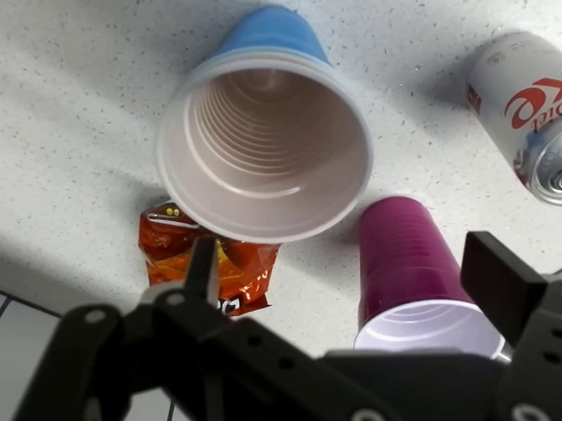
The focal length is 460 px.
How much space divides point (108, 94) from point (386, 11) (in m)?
0.190

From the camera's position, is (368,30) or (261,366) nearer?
(261,366)

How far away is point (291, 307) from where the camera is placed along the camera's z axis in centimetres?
45.3

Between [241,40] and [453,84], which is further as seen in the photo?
[453,84]

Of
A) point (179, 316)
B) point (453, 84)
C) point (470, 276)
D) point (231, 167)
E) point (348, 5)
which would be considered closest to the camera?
point (179, 316)

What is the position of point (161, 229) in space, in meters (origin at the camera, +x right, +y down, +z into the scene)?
(-0.089, 0.014, 0.338)

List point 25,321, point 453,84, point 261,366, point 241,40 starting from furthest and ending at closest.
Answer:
point 25,321 → point 453,84 → point 241,40 → point 261,366

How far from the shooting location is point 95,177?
359 millimetres

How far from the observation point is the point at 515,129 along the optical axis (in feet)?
0.774

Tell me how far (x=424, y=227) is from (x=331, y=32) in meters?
0.150

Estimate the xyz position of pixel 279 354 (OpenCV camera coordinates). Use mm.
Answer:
(0, 28, 89)

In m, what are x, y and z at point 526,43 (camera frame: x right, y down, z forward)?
(0.140, -0.096, 0.270)

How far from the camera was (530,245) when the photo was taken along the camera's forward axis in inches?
15.47

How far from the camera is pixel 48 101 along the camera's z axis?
1.040 feet

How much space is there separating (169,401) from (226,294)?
20.0 cm

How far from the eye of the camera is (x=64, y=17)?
28.0 centimetres

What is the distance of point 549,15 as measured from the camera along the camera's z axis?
0.277 meters

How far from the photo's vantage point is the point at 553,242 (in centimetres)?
39.1

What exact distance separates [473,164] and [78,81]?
286 millimetres

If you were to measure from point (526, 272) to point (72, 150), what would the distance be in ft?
1.041

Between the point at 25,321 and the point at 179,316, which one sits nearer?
the point at 179,316

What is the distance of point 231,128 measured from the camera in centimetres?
24.9

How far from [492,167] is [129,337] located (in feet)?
1.017
